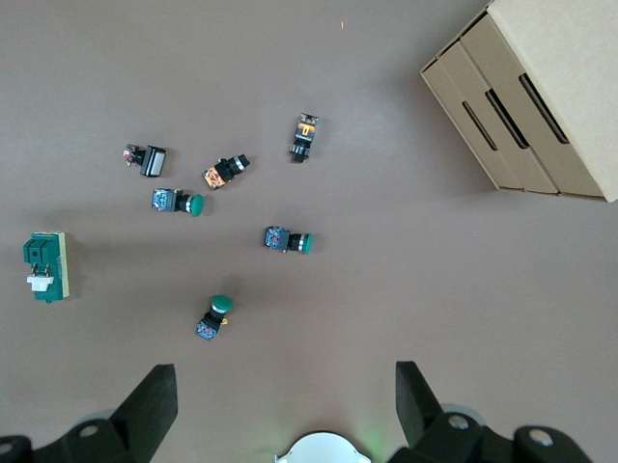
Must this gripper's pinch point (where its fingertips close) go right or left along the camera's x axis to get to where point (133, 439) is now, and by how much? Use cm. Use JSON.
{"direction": "left", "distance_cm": 4.4}

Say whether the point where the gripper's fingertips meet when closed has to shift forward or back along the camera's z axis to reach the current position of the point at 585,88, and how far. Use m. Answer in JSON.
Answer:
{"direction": "forward", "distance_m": 0.212}

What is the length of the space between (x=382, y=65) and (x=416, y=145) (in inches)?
5.60

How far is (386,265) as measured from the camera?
2.196ft

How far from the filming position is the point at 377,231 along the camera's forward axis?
659 mm

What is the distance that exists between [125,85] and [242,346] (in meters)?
0.502

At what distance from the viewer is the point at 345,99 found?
0.619 m

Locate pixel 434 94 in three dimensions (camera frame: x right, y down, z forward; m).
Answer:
(0.203, -0.230, 0.615)

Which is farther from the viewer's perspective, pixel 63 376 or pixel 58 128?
pixel 63 376

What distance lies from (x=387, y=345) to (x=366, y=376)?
7.4cm

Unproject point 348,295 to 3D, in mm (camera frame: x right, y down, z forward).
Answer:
(67, 114, 680)

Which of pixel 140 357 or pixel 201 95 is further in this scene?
pixel 140 357

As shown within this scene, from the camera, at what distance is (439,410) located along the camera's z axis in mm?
114

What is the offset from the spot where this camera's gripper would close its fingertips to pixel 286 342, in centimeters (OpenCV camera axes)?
(-3.6, 14.6, 53.4)

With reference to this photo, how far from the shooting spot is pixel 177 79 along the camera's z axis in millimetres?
617

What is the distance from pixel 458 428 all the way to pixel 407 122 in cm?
58.8

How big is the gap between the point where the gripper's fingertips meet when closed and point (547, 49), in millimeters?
402

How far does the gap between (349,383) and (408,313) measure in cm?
17.8

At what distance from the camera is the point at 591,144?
385mm

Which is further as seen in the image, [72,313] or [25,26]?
[72,313]

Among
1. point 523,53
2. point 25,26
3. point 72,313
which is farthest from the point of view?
point 72,313

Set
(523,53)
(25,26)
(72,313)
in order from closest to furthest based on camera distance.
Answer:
(523,53), (25,26), (72,313)

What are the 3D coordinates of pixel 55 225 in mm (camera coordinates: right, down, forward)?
(-457, -14, 662)

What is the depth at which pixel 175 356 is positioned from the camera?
705mm

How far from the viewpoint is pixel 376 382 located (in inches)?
27.93

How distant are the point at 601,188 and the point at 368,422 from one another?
1.866 feet

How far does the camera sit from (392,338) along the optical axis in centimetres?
69.3
